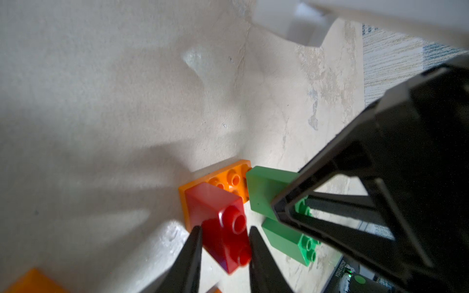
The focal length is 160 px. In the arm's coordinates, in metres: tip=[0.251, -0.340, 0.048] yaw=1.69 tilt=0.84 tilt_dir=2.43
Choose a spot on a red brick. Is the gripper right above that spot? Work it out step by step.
Red brick: at (216, 203)
Going straight down, the gripper lands at: (226, 234)
Offset right in the picture ~ -0.012 m
Offset up in the picture ~ 0.021 m
Picture right, in the arm's axes = (cos(yaw), sin(yaw)) = (cos(1.69), sin(1.69)) = (-0.119, 0.993)
Picture up, in the arm's axes = (-sin(yaw), cos(yaw)) = (-0.993, -0.119)
Move = offset right * picture right + offset up * picture up = -0.012 * (-0.119, 0.993) + 0.021 * (-0.993, -0.119) = (-0.019, -0.014) m
Target = tip + move = (0.251, -0.340) + (-0.019, -0.014) = (0.232, -0.354) m
Distance to move = sqrt((-0.019)**2 + (-0.014)**2) = 0.024 m
Lined up (within 0.02 m)? 0.024 >= 0.02, so no
